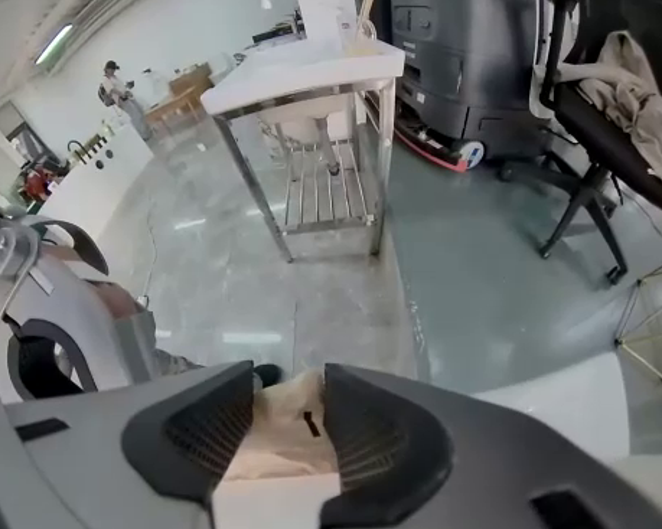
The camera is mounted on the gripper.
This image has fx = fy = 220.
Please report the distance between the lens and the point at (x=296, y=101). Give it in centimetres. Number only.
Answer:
44
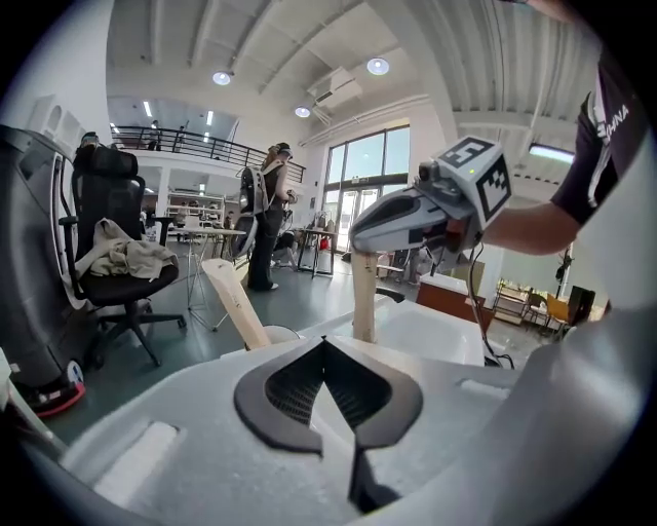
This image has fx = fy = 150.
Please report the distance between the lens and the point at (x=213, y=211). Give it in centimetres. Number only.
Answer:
441
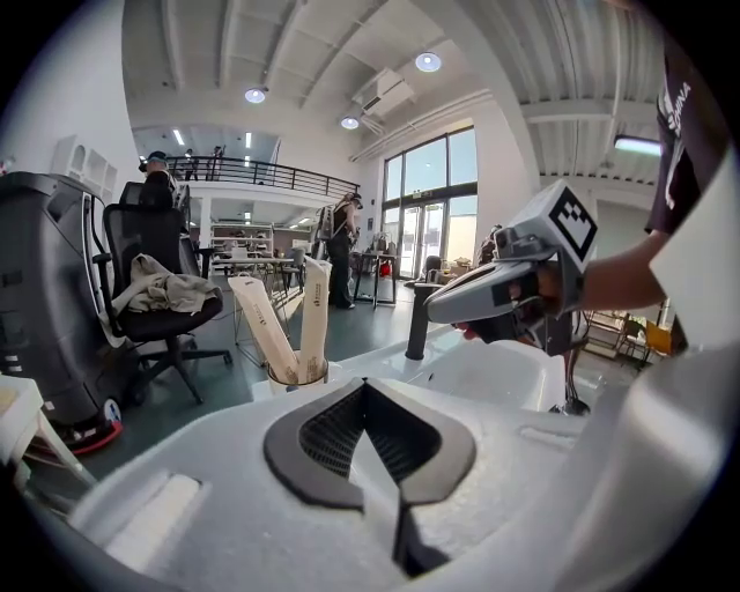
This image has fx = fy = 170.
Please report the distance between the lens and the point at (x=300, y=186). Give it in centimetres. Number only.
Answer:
518
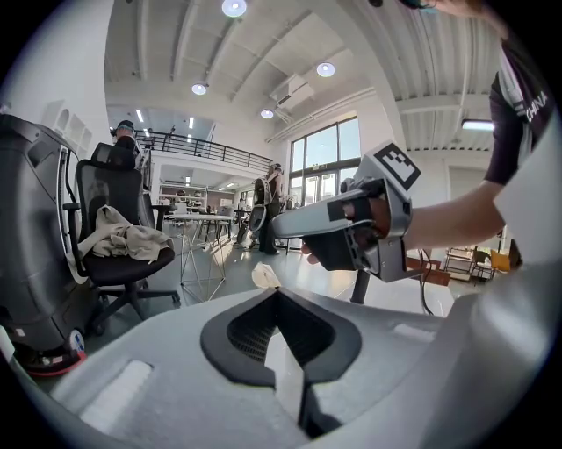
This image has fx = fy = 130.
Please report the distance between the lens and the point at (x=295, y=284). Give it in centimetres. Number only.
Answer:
136
